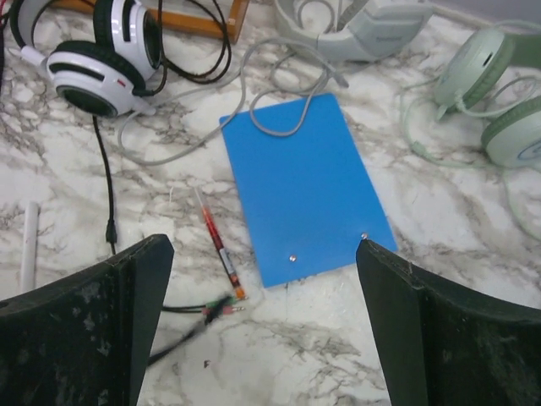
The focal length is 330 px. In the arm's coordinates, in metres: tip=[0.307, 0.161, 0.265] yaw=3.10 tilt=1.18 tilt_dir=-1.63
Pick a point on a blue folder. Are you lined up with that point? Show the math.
Blue folder: pixel (299, 185)
Where the gripper would land if lowered straight down: (261, 285)
Offset right in the image ≈ 0.046 m
Offset up in the image ≈ 0.119 m
Image right, in the arm's axes = (cos(yaw), sin(yaw)) = (cos(3.10), sin(3.10)) = (-0.999, 0.042)
Image up, in the arm's axes = (-sin(yaw), cos(yaw)) = (-0.042, -0.999)
Move = offset right · image right + offset up · image up = 0.046 · (-0.999, 0.042) + 0.119 · (-0.042, -0.999) = (-0.051, -0.117) m
Target = tip + move = (0.307, 0.161) + (-0.051, -0.117) = (0.256, 0.044) m
Distance to move = √((-0.051)² + (-0.117)²) = 0.128 m
Lined up (within 0.02 m)? 0.128 ≥ 0.02, so no
